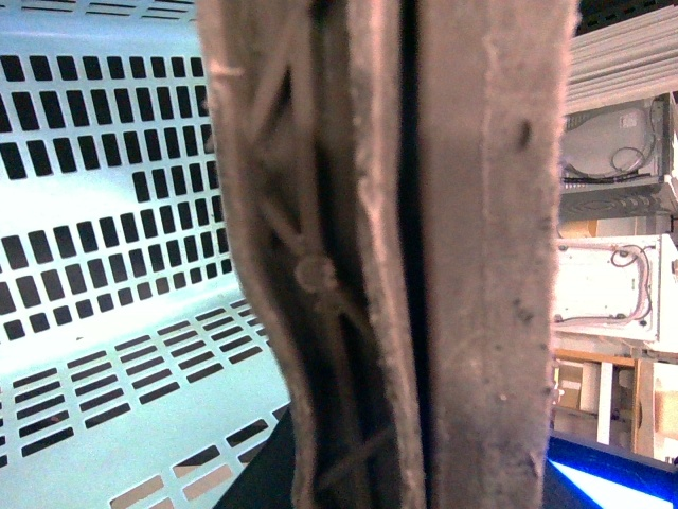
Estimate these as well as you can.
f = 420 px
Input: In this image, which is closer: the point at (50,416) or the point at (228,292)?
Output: The point at (50,416) is closer.
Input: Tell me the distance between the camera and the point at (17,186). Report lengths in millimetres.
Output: 243 millimetres or so.
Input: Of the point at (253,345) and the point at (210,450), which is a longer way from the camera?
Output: That's the point at (253,345).
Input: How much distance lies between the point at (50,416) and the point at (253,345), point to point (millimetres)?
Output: I'd say 124 millimetres.
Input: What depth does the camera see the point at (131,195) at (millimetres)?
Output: I'd say 285 millimetres.
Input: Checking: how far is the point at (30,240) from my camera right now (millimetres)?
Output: About 255 millimetres.
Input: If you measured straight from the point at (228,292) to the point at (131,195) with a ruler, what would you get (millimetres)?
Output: ~107 millimetres
